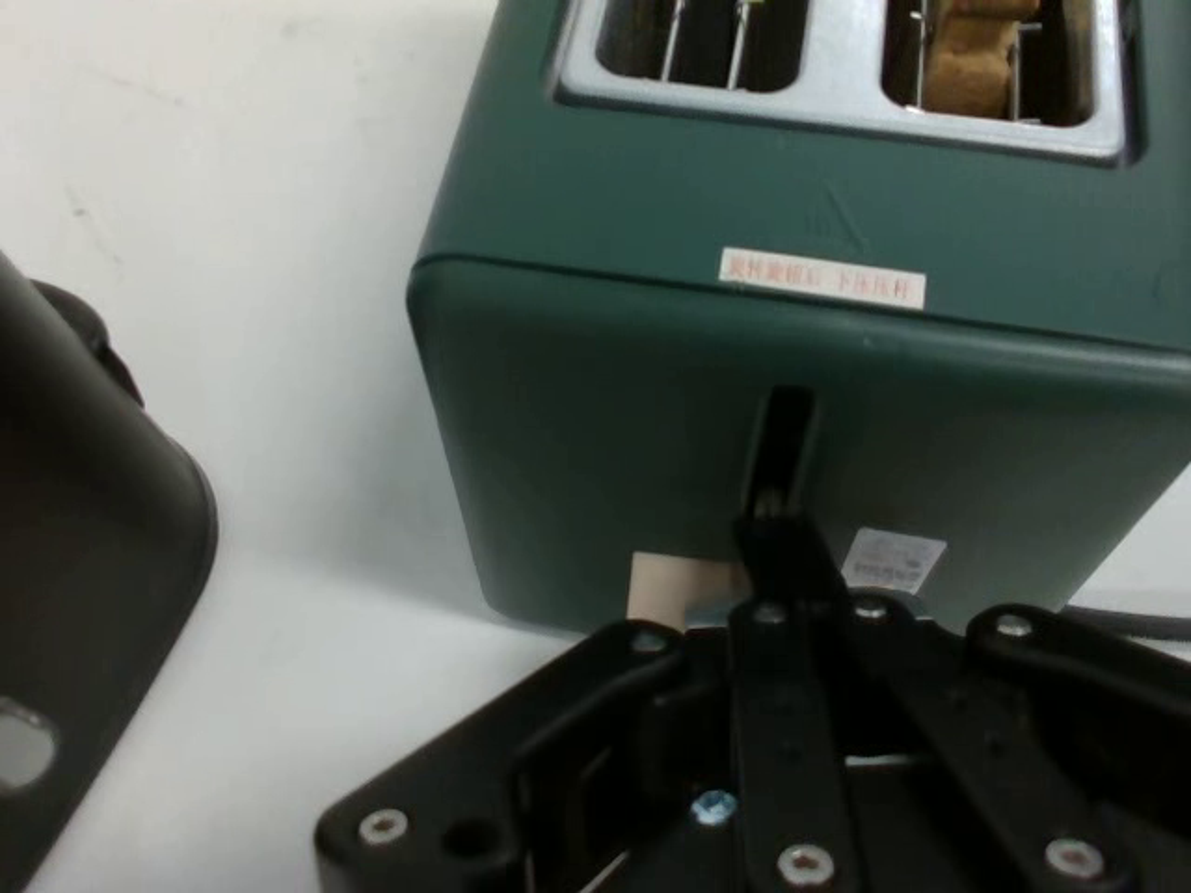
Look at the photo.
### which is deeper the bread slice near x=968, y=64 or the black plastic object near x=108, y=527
black plastic object

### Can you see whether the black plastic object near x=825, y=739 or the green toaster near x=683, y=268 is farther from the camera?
green toaster

